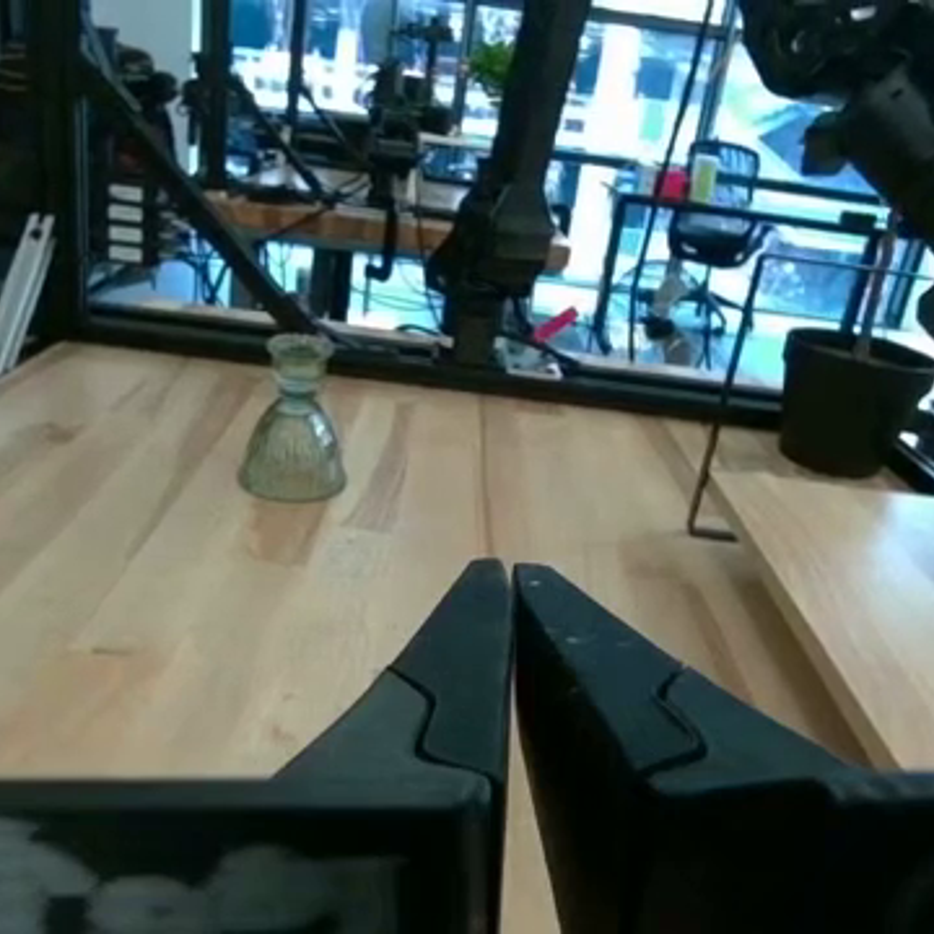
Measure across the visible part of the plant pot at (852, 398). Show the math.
Physical size ≈ 9.9 cm
Opposite edges: (784, 394), (911, 417)
Size in pixels = √((911 - 784)² + (417 - 394)²) = 129 px
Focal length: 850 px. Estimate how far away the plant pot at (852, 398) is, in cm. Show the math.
Depth = focal length · physical size / size in pixels = 850 · 9.9 / 129 = 65.2 cm
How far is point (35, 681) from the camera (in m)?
0.345
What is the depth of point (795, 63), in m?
0.452
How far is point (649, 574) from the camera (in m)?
0.501
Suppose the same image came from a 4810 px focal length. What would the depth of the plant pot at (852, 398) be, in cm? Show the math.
Depth = focal length · physical size / size in pixels = 4810 · 9.9 / 129 = 369.1 cm
